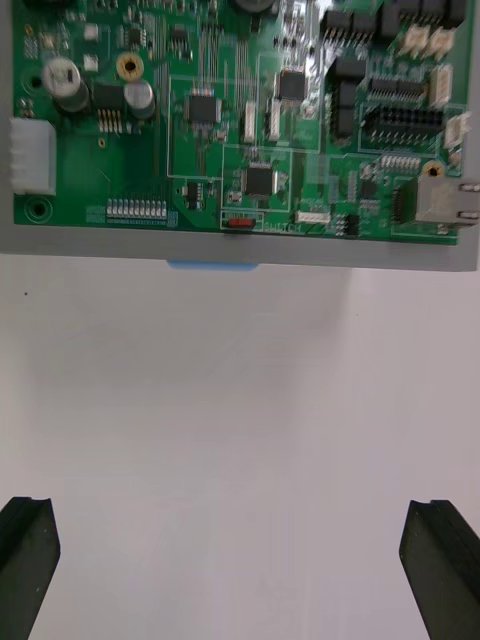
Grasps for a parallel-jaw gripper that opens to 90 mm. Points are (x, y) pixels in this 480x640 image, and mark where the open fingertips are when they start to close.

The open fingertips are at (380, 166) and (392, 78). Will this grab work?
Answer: Yes

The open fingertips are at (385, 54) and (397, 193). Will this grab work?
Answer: No

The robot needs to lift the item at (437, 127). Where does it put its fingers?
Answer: [[401, 154], [402, 94]]

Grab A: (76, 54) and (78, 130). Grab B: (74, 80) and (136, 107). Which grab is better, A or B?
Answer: A

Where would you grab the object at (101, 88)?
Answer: [[36, 150], [170, 48]]

